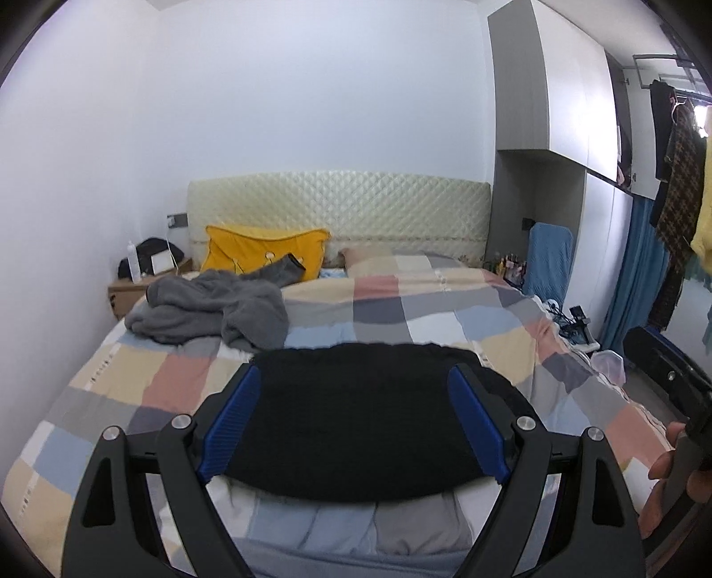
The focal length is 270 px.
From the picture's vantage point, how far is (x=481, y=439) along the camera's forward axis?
0.246 ft

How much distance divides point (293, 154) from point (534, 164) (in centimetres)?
149.7

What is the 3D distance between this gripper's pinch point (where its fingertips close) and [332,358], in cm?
38.5

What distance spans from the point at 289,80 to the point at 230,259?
40.81 inches

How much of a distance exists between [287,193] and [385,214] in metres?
0.520

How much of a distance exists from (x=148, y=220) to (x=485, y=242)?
2.121 m

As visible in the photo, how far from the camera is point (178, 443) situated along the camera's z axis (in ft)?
0.198

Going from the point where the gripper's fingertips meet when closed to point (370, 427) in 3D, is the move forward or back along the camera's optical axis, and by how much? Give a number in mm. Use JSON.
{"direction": "forward", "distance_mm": 221}

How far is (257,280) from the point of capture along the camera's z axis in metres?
1.029

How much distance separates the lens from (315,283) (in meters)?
1.033

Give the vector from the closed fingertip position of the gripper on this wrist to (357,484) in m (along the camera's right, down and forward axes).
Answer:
(0.005, 0.227, 0.176)

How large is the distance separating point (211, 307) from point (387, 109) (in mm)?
1315

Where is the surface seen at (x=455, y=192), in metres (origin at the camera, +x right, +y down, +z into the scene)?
(0.570, -0.556, 1.377)

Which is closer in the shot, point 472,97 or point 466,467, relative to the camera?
point 466,467

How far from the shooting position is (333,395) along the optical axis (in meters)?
0.400

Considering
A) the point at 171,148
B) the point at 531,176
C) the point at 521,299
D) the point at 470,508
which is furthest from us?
the point at 531,176

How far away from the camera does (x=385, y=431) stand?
34.8cm

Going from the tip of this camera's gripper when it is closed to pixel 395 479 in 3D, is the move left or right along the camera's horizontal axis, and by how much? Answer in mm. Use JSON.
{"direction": "right", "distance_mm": 59}

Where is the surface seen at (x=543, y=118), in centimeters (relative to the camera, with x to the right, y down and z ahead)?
(90.9, -83.1, 86.6)

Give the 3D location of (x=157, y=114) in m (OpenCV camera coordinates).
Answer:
(-1.209, -1.095, 1.080)

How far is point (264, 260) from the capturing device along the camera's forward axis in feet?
4.061

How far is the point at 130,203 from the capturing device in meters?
1.218

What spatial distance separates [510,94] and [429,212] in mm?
893

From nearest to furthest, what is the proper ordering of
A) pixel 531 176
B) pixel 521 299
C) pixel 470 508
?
1. pixel 470 508
2. pixel 521 299
3. pixel 531 176

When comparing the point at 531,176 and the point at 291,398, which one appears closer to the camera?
the point at 291,398

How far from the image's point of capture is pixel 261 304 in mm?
804

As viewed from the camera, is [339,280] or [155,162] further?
[155,162]
